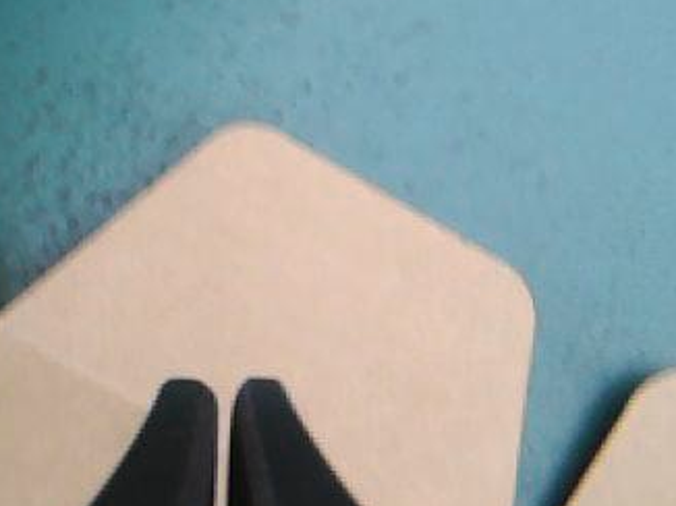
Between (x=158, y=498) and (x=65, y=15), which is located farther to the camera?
(x=65, y=15)

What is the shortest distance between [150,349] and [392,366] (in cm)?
7.9

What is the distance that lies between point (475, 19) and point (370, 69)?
4.2 cm

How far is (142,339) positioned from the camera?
0.32 m

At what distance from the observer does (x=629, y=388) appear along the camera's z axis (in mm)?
357

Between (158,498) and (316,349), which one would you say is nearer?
(158,498)

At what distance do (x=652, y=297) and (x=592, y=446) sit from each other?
5.4 cm

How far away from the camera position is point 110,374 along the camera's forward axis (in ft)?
1.04

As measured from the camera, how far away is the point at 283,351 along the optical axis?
13.04 inches

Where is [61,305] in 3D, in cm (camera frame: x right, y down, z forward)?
(-8.7, 1.7, 31.7)

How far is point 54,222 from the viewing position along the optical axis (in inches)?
12.64

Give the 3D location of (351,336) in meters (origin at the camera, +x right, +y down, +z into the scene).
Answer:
(0.004, 0.027, 0.337)

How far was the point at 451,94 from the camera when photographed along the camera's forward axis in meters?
0.35

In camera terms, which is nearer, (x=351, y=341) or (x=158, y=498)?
(x=158, y=498)

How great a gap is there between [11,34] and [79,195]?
5.9cm

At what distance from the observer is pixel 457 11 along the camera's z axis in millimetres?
359

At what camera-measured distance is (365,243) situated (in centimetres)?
34.1

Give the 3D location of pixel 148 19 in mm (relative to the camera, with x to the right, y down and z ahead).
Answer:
(-63, -78, 335)

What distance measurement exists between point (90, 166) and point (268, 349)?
8.3cm

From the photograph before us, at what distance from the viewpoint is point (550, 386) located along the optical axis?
0.35 metres

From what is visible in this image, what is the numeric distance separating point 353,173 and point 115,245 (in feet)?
0.27
